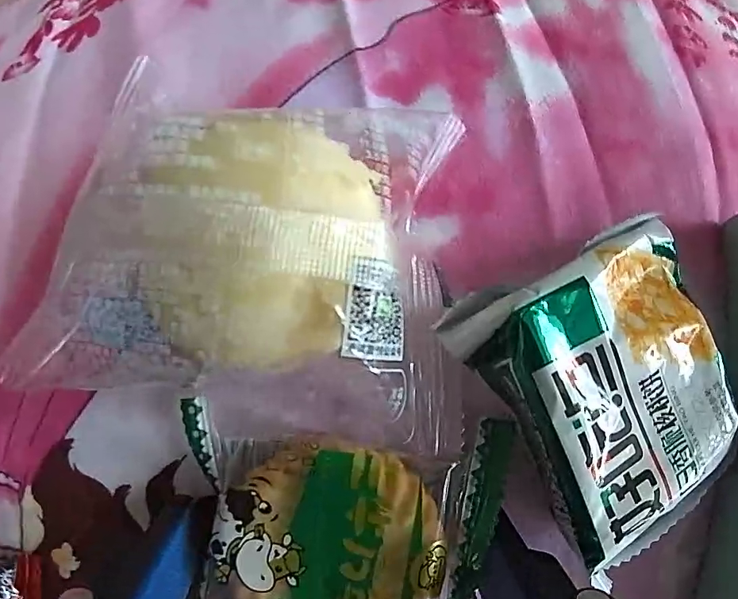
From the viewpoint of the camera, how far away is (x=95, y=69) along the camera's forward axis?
0.14m

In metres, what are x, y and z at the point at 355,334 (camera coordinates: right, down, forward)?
(-0.003, 0.008, 0.105)

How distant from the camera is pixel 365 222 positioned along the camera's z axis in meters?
0.11

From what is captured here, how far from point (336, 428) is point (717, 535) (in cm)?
11.2

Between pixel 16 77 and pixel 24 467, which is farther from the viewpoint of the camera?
pixel 16 77

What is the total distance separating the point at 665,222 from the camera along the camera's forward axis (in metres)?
0.12

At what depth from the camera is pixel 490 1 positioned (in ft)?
0.46

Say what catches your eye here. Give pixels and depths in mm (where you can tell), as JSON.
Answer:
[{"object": "green cow-print wrapper", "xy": [337, 562], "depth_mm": 86}, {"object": "green-and-white packet", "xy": [623, 393], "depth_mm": 89}, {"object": "clear-wrapped yellow bun", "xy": [240, 259]}]

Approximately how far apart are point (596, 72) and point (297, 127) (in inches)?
3.76

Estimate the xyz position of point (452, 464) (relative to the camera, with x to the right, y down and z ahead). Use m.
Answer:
(0.019, 0.035, 0.100)

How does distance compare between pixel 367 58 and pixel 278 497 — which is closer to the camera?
pixel 278 497

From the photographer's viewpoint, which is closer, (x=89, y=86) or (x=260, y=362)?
(x=260, y=362)

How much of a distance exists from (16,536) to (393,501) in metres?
0.11

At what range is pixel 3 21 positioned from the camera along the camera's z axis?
0.495ft

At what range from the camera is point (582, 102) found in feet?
0.42

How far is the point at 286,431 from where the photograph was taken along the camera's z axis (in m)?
0.10

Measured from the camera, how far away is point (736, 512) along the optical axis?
0.317ft

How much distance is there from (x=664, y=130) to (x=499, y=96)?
0.180 ft
